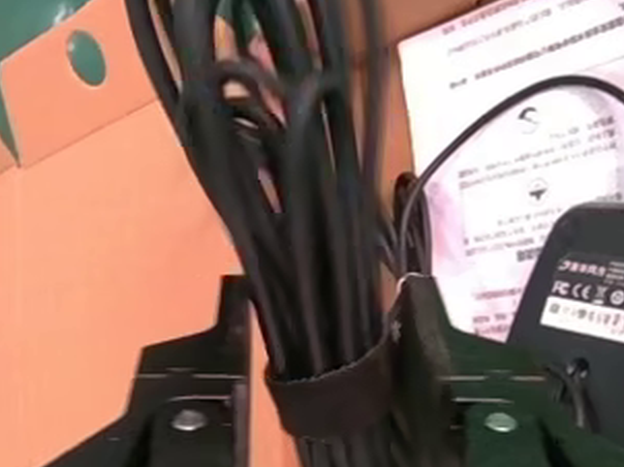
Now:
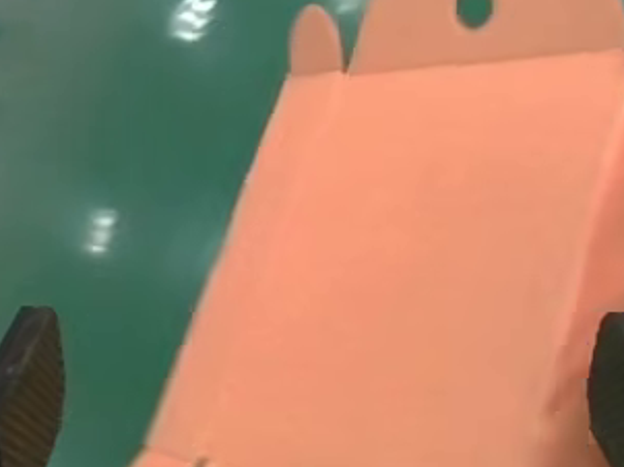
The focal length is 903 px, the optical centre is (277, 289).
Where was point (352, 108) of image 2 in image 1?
[34, 207]
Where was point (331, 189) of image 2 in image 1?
[42, 306]
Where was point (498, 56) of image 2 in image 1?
[134, 106]
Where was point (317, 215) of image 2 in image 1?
[40, 340]
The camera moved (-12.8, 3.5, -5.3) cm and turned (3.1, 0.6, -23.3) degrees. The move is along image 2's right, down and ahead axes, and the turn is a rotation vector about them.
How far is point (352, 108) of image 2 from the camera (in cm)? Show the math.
Same point in image 1: (34, 207)
Lens distortion: small
Without the rotation = (34, 207) rotated by (-3.1, -0.6, 23.3) degrees = (68, 164)
Disparity in x = 68 - 352 = -284 px
Pixels from centre = 68 - 277 = -209 px
Depth = (focal length * move right - pixels from centre * move ahead) / disparity = (903 * (-12.8) - (-209) * (-5.3)) / (-284) = (-11558.4 - 1107.7) / (-284) = -12666.1 / (-284) = 44.6 cm
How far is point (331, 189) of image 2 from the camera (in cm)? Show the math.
Same point in image 1: (42, 306)
Lens distortion: small
Without the rotation = (42, 306) rotated by (-3.1, -0.6, 23.3) degrees = (35, 257)
Disparity in x = 35 - 331 = -296 px
Pixels from centre = 35 - 277 = -242 px
Depth = (focal length * move right - pixels from centre * move ahead) / disparity = (903 * (-12.8) - (-242) * (-5.3)) / (-296) = (-11558.4 - 1282.6) / (-296) = -12841 / (-296) = 43.4 cm
